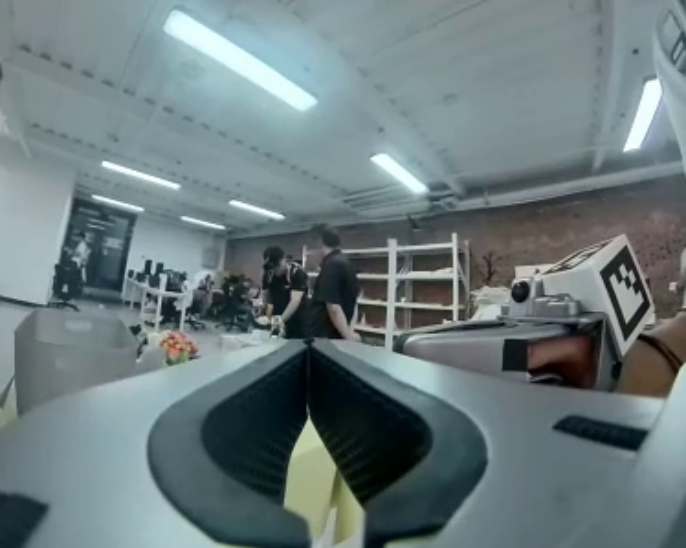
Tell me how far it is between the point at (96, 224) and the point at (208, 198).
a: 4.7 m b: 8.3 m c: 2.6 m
c
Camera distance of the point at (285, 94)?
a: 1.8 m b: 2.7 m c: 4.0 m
a
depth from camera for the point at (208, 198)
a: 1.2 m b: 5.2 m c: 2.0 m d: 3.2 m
b
